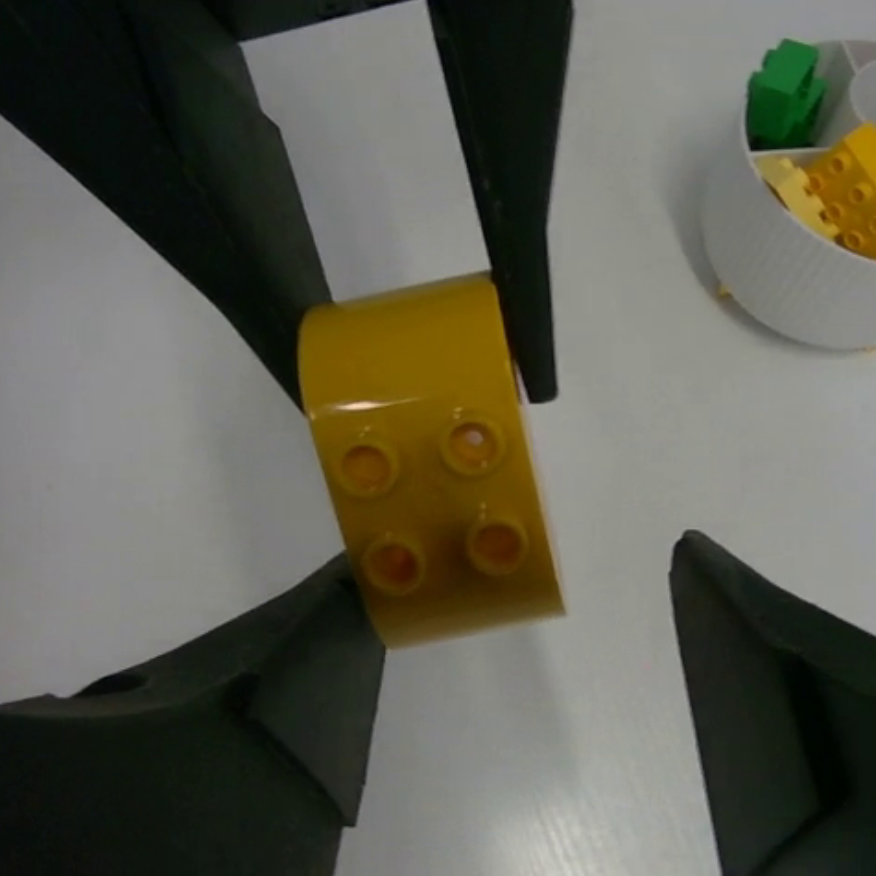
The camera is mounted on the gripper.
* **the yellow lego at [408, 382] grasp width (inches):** 1.2
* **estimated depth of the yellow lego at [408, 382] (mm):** 109
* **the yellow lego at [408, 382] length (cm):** 5.6
